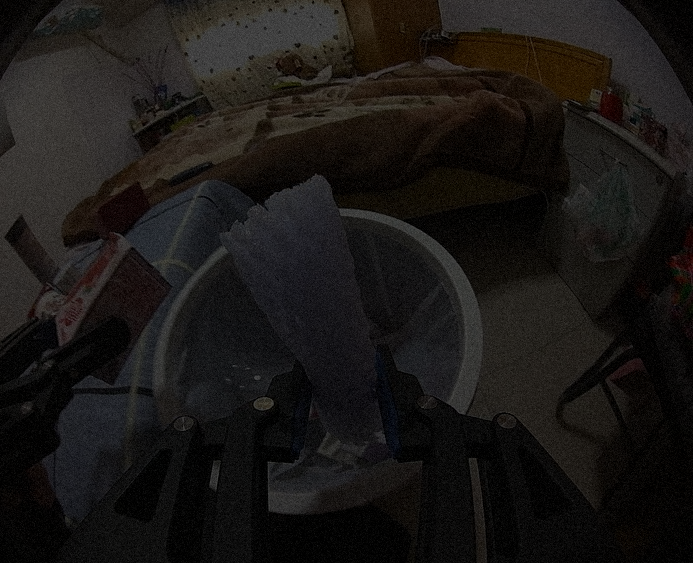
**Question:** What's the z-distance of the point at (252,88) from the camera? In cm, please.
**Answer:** 190.5

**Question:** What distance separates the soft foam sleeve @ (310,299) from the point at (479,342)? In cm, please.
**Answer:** 11.0

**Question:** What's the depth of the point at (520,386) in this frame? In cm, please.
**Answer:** 53.0

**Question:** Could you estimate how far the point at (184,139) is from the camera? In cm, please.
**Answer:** 97.6

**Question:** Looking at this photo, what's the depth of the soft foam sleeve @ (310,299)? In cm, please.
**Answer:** 7.3

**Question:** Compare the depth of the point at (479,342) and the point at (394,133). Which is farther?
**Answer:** point at (394,133)

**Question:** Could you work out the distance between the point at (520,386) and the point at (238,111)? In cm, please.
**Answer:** 175.3

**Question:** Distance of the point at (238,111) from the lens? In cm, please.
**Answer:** 119.4

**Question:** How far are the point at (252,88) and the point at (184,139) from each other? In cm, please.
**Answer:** 149.5

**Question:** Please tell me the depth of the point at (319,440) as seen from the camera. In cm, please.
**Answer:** 22.1

